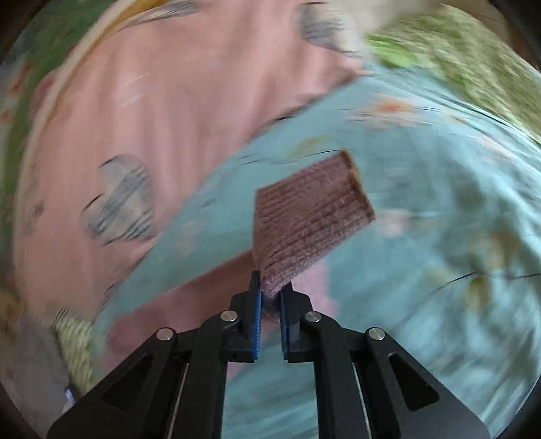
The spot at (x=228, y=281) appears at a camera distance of 0.214 m.
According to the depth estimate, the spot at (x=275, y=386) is 0.156 m from the camera.
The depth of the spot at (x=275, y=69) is 0.257 m.
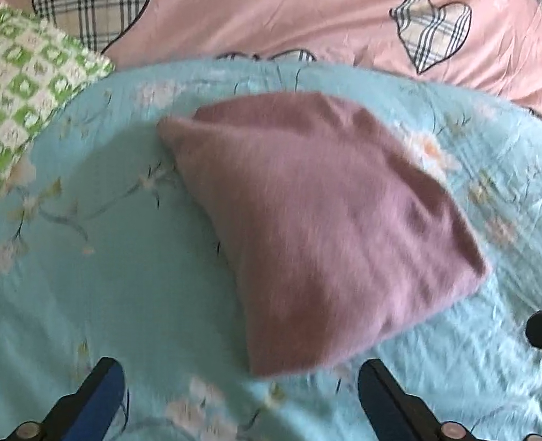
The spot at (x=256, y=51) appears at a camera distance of 0.511 m.
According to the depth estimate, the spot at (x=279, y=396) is 0.198 m from the camera.
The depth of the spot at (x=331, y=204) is 0.235 m.
